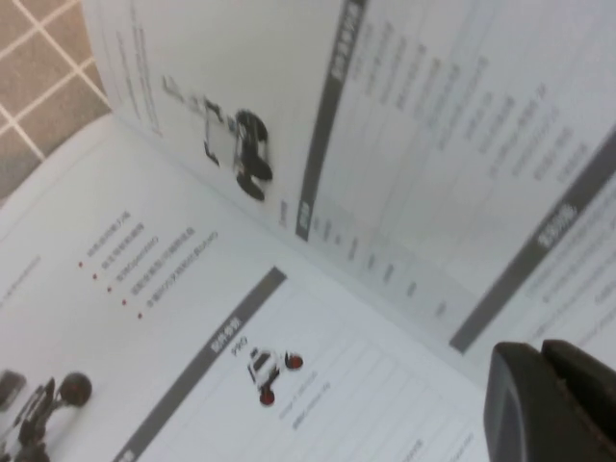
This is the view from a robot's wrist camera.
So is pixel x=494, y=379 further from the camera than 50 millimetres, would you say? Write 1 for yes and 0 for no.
1
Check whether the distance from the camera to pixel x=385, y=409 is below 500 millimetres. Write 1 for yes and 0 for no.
1
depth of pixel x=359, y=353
287 millimetres
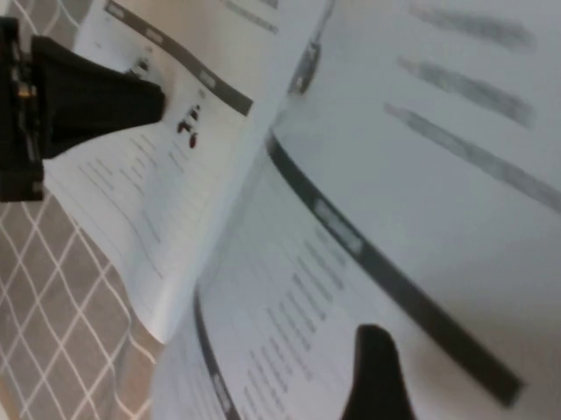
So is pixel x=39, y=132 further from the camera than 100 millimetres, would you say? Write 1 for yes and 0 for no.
1
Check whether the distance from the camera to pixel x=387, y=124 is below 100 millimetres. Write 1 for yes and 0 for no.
0
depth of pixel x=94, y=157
383 millimetres
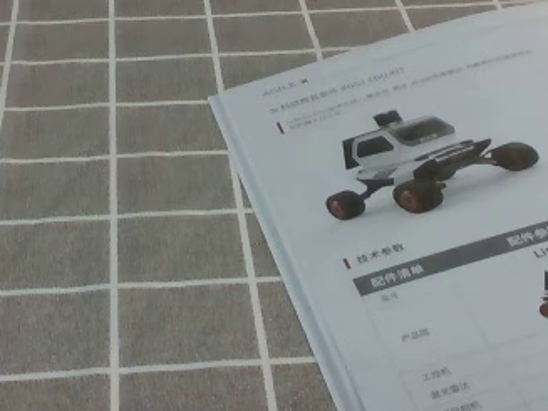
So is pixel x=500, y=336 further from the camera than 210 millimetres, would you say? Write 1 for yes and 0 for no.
1
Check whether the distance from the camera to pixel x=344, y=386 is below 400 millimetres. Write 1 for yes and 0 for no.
1
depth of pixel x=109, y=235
377 millimetres
